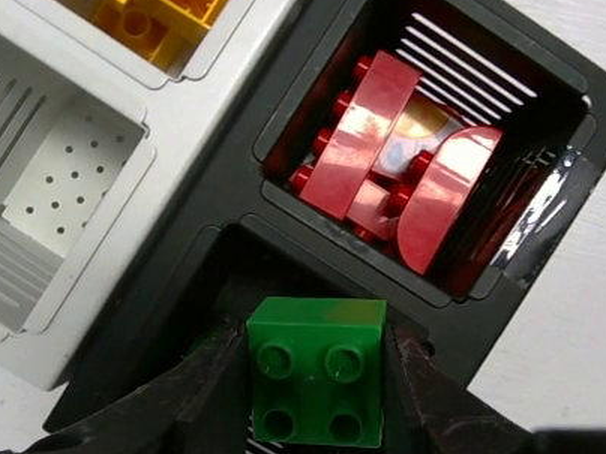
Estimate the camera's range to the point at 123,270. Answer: 18.2 cm from the camera.
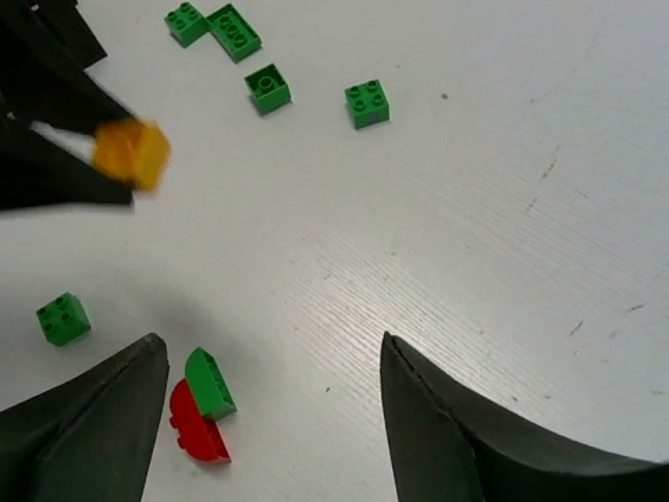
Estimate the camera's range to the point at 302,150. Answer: 49.4 cm from the camera.
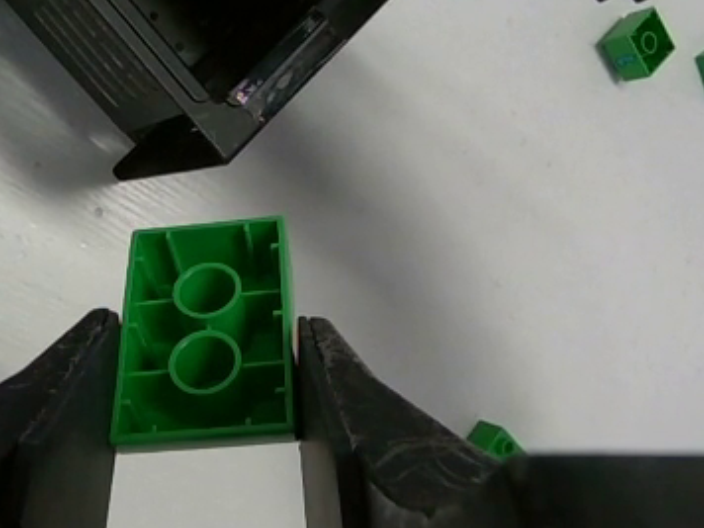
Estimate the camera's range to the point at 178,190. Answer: 37.0 cm from the camera.
